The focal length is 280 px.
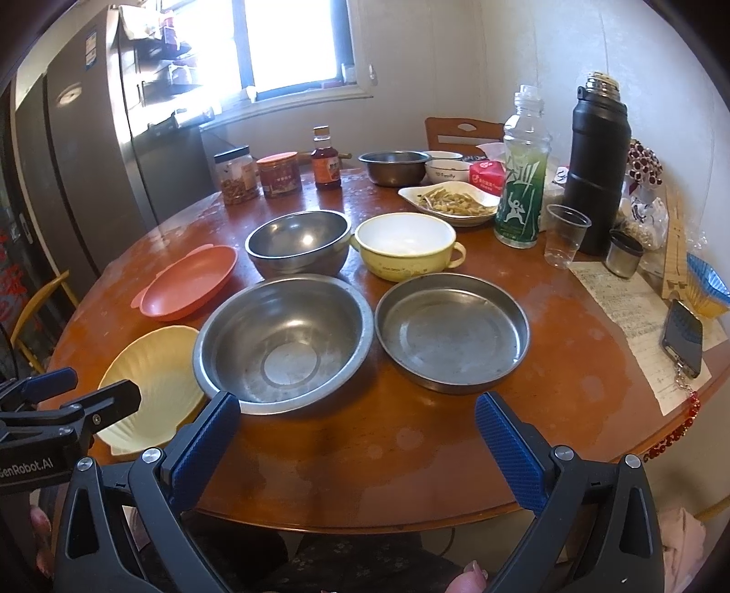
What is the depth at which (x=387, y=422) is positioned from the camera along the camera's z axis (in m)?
0.190

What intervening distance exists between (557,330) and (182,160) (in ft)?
4.784

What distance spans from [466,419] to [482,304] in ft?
0.415

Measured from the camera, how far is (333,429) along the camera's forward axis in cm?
18.8

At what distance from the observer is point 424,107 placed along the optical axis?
114.3 centimetres

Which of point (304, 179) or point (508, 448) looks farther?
point (304, 179)

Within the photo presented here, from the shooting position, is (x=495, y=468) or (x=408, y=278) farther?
(x=408, y=278)

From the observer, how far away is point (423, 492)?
5.82 inches

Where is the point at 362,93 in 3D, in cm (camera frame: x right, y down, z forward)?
(1.0, -109.2, 110.1)

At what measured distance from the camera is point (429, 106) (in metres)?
1.137

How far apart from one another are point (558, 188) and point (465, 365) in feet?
1.260

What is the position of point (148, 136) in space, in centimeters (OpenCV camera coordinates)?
(-83.4, -69.1, 70.9)

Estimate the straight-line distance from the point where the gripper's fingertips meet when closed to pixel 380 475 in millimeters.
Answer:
77

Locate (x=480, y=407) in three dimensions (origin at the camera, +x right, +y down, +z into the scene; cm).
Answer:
(5.0, 4.0, 10.4)

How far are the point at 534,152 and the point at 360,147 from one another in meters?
1.236

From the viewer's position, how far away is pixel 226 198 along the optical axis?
620 millimetres

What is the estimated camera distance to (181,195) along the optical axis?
102.5cm

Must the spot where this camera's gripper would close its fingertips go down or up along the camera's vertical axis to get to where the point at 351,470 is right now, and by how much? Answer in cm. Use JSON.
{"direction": "down", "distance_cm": 6.8}

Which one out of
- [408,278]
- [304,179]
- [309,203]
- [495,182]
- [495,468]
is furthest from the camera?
[304,179]

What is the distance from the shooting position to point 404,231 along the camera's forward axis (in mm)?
338

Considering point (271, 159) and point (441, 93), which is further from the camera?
point (441, 93)

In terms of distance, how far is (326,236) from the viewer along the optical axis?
0.314m

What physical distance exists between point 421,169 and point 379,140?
3.018 ft

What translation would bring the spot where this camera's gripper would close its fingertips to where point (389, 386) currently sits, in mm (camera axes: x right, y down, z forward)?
(22, 22, 84)

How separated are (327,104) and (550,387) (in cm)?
148.9

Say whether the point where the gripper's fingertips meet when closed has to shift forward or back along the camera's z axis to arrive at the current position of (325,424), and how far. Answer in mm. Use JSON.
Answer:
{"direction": "forward", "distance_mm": 63}

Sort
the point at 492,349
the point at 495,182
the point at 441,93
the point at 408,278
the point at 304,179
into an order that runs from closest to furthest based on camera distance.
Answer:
the point at 492,349 < the point at 408,278 < the point at 495,182 < the point at 304,179 < the point at 441,93
